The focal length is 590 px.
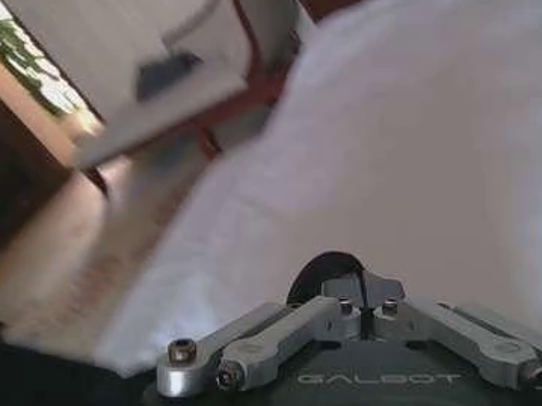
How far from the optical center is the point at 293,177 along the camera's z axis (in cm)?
103.7

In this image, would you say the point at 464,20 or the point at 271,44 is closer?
the point at 464,20

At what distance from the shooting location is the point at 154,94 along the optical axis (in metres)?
3.786

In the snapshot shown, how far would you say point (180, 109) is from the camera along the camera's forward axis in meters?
3.332

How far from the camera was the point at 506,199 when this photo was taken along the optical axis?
65.5 cm

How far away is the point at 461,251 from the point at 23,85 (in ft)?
16.574

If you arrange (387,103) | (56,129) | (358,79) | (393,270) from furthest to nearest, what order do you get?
(56,129), (358,79), (387,103), (393,270)

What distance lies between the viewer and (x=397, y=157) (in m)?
0.861

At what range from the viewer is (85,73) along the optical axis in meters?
4.247

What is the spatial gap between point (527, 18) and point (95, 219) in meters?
3.203

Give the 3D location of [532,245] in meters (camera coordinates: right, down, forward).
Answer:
(0.265, 0.043, 0.583)

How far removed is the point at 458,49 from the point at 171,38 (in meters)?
3.100

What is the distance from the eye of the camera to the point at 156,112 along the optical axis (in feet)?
11.488

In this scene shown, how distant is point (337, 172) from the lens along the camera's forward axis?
93.3 centimetres

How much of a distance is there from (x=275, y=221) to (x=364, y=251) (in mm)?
243

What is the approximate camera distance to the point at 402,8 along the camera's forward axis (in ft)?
4.545

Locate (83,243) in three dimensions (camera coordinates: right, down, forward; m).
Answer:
(-1.061, 0.225, 3.538)

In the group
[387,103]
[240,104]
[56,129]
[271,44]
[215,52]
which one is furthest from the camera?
[56,129]

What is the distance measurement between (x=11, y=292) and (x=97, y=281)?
942 mm

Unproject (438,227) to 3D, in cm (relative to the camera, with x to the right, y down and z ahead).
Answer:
(19.8, 2.8, 68.9)

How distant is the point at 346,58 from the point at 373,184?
587 mm

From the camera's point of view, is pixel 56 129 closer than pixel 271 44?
No

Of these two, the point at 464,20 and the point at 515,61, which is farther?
the point at 464,20
